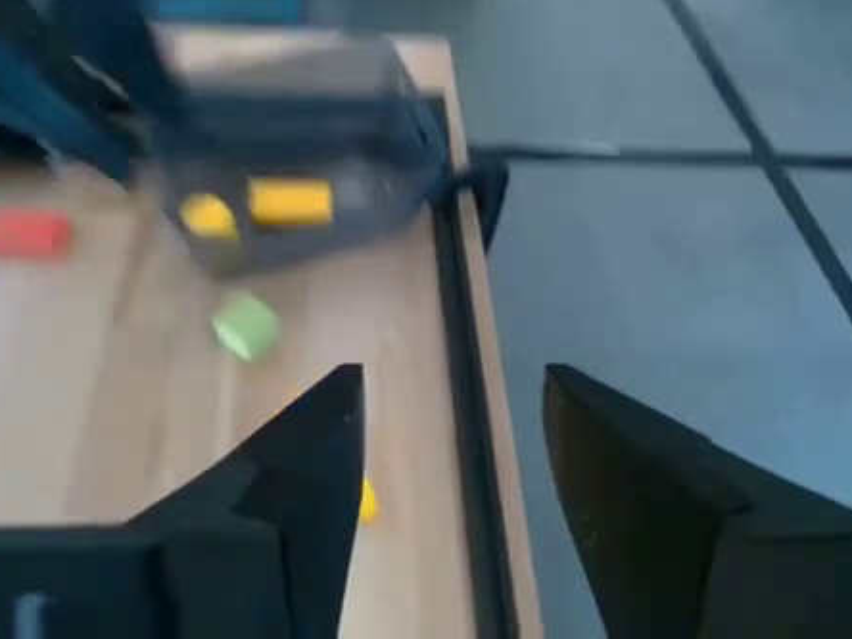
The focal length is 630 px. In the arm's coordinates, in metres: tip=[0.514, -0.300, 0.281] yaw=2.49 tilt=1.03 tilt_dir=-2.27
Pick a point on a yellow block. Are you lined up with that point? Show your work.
Yellow block: pixel (286, 200)
Where the gripper would land if lowered vertically: below the picture
Error right in the picture ~ -0.077 m
Error up in the picture ~ 0.306 m
Picture right, in the arm's axes = (cos(yaw), sin(yaw)) = (cos(2.49), sin(2.49)) = (-0.795, 0.606)
Picture up, in the arm's axes = (-sin(yaw), cos(yaw)) = (-0.606, -0.795)
Move = error right * picture right + error up * picture up = -0.077 * (-0.795, 0.606) + 0.306 * (-0.606, -0.795) = (-0.124, -0.290) m
Target = tip + move = (0.514, -0.300) + (-0.124, -0.290) = (0.390, -0.590) m
Distance to move = sqrt((-0.124)**2 + (-0.290)**2) = 0.315 m
Lined up (within 0.02 m)? 0.315 >= 0.02, so no
